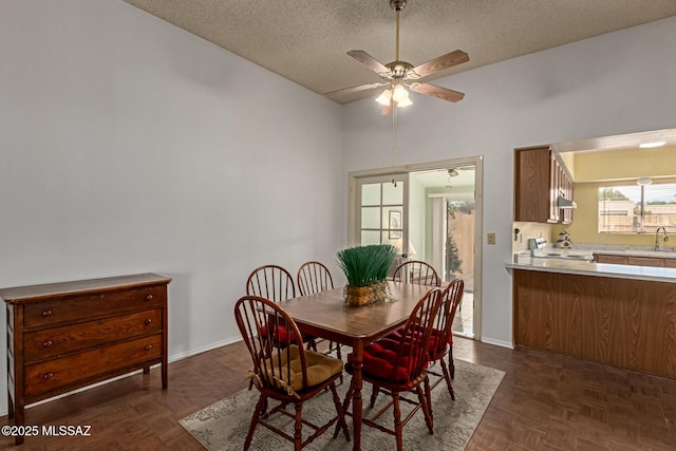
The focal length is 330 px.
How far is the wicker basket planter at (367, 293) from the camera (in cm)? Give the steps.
Opposite edges: (344, 297), (389, 291)
Physical span ≈ 31.0 cm
Apparent span = √((389 − 344)² + (297 − 291)²) = 45 px
Depth = focal length × physical span ÷ apparent span = 330 × 31.0 ÷ 45 = 227.3 cm
